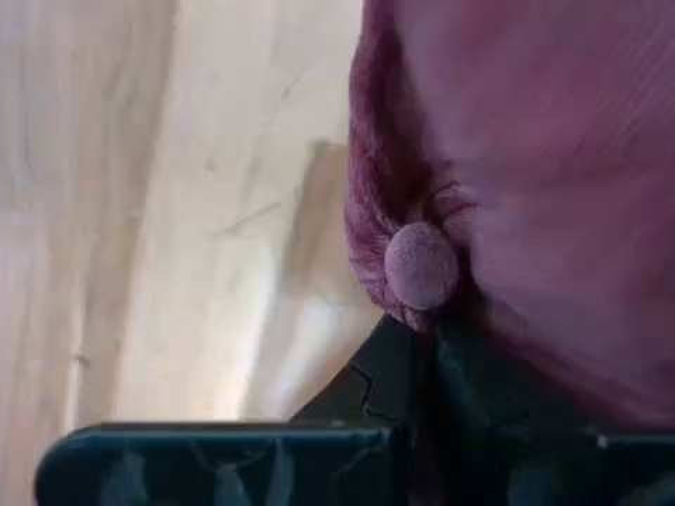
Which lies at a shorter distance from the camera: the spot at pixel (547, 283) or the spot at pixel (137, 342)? The spot at pixel (547, 283)
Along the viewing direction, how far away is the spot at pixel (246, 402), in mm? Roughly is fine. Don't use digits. One hundred twenty-nine millimetres
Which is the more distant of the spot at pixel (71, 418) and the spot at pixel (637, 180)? The spot at pixel (71, 418)
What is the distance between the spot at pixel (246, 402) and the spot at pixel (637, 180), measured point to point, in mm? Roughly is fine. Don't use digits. One hundred ten millimetres
